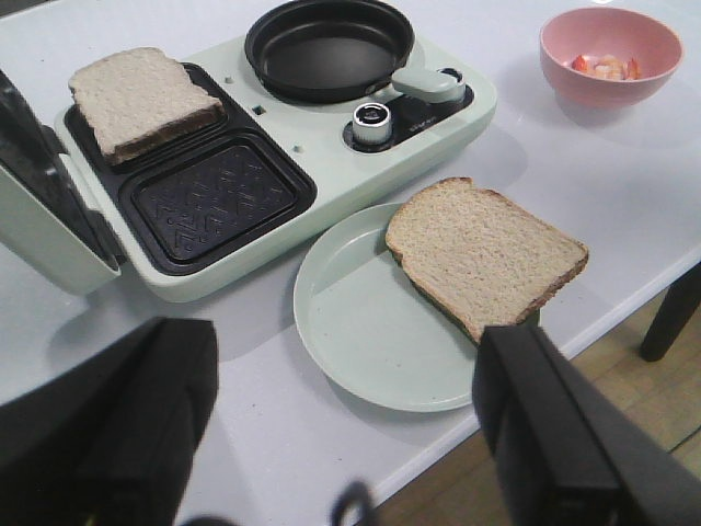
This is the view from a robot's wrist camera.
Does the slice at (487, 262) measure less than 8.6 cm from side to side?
no
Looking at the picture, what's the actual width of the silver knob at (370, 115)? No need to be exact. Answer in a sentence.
The real width of the silver knob at (370, 115) is roughly 3 cm.
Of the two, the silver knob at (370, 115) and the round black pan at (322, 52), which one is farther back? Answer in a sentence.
In this photo, of the silver knob at (370, 115) and the round black pan at (322, 52), the more distant one is the round black pan.
